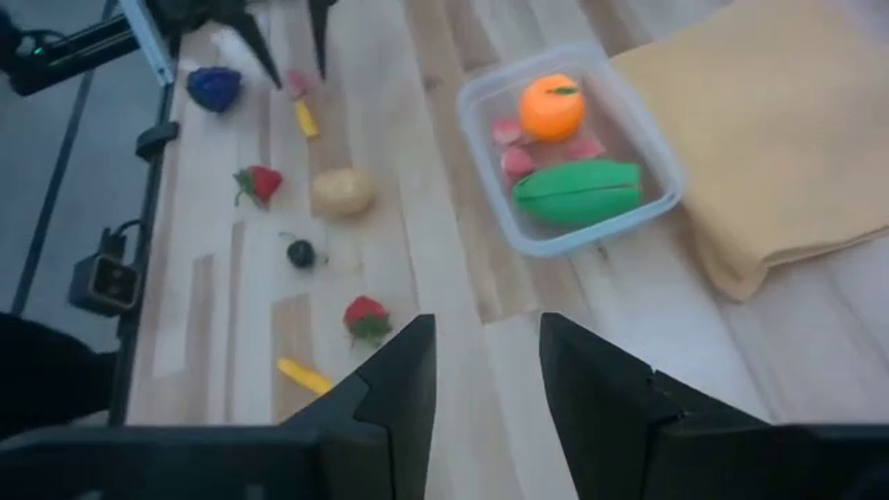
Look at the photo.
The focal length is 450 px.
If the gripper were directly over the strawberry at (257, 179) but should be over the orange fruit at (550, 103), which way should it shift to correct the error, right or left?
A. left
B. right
B
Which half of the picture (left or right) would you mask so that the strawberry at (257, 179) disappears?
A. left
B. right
A
